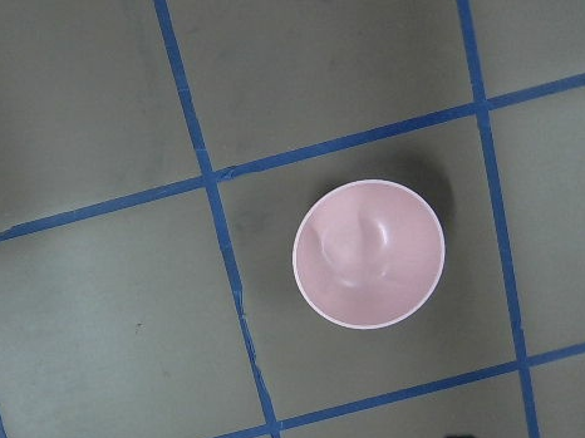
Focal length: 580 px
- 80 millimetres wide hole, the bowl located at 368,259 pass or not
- no
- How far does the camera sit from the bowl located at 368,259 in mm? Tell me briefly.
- The bowl located at 368,259 lies at roughly 510 millimetres from the camera.
